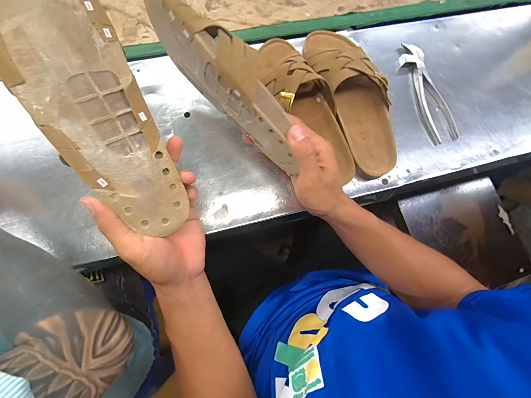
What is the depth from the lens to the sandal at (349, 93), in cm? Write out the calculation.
Edge pixels: (317, 30), (387, 173)
Actual span parallel to the image plane ≈ 25.2 cm
Span in pixels = √((387 - 317)² + (173 - 30)²) = 159 px
Focal length ≈ 250 px
Distance from the camera = focal length × actual span / span in pixels = 250 × 25.2 / 159 = 39.6 cm
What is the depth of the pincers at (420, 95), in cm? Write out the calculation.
Edge pixels: (400, 44), (442, 141)
Actual span parallel to the image plane ≈ 18.6 cm
Span in pixels = √((442 - 400)² + (141 - 44)²) = 106 px
Distance from the camera = focal length × actual span / span in pixels = 250 × 18.6 / 106 = 43.9 cm
